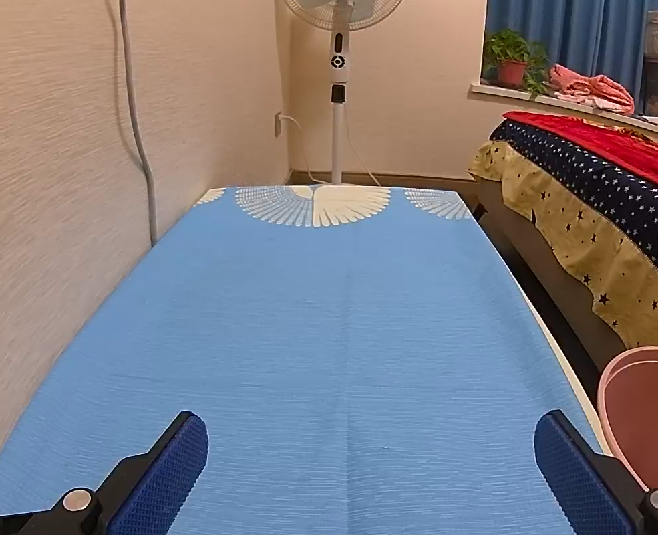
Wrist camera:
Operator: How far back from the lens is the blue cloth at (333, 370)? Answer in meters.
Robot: approx. 0.333 meters
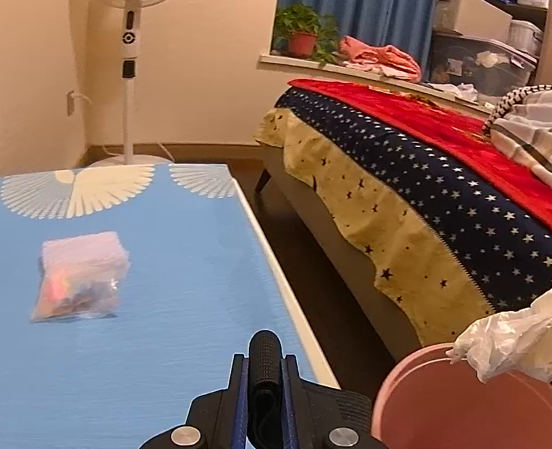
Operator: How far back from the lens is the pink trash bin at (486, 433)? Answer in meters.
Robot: approx. 0.325 meters
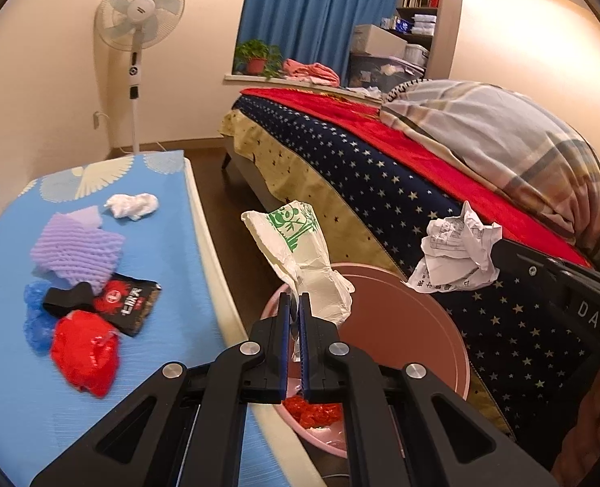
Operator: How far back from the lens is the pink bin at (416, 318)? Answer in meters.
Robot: approx. 0.315 meters
